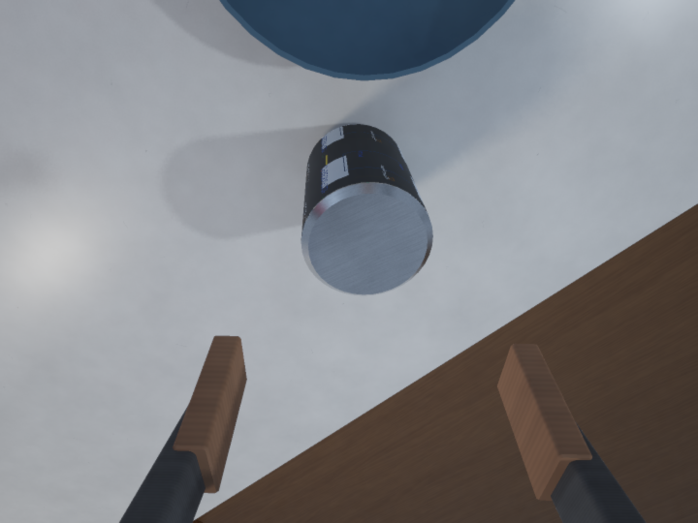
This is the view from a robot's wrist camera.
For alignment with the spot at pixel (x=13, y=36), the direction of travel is left.
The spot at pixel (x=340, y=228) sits 11.8 centimeters from the gripper's fingertips.
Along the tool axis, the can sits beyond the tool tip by 11.6 centimeters.
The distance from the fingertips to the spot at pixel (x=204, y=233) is 26.8 centimeters.
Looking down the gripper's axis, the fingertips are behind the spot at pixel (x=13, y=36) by 21.4 centimeters.
